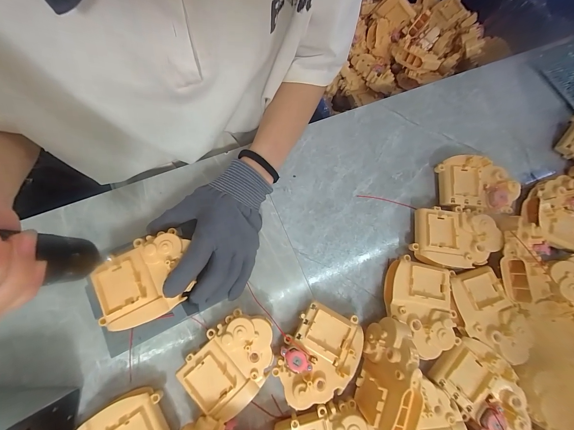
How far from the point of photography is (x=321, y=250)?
30.9 centimetres

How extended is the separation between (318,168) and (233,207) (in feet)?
0.45

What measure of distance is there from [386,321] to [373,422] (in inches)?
3.49

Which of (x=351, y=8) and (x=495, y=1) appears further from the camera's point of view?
(x=495, y=1)

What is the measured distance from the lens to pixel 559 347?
0.875ft

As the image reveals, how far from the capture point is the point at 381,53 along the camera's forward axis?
50.4cm

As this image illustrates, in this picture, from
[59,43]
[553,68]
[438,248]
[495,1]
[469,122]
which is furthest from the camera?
[495,1]

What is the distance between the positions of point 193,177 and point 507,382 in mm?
424

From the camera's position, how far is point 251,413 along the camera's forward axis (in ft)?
0.86

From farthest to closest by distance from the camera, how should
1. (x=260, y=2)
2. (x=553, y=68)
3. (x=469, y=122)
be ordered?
(x=553, y=68), (x=469, y=122), (x=260, y=2)

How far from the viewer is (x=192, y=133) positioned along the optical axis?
279 millimetres

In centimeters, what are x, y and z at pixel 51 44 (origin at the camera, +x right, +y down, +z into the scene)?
(-16.2, -11.7, 17.1)

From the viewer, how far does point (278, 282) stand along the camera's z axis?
0.979 feet

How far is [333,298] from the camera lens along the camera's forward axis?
297 millimetres

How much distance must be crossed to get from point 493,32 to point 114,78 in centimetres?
73.6

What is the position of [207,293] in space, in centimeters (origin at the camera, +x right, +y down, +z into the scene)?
(-8.1, 8.1, 25.3)

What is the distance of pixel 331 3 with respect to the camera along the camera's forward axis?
0.809 ft

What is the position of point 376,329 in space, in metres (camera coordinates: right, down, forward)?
(0.095, 0.121, 0.260)

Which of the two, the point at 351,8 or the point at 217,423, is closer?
the point at 217,423

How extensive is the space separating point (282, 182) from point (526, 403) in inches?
14.31

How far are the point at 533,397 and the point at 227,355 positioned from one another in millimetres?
328

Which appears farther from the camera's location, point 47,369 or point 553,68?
point 553,68

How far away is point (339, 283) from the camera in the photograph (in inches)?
11.88
